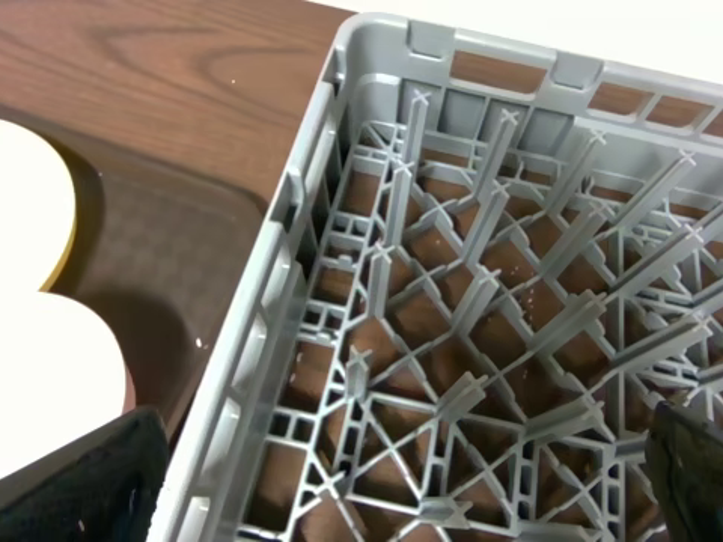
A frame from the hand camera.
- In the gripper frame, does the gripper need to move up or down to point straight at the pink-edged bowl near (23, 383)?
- down
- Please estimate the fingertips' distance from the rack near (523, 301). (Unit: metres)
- 0.245m
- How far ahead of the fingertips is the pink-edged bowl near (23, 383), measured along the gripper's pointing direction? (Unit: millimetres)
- 149mm
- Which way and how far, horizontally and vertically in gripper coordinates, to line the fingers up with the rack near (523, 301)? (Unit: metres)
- 0.083m right, then 0.084m down
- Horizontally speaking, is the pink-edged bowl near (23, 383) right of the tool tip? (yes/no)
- no
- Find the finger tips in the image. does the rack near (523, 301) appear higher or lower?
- higher
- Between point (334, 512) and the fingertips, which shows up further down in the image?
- point (334, 512)
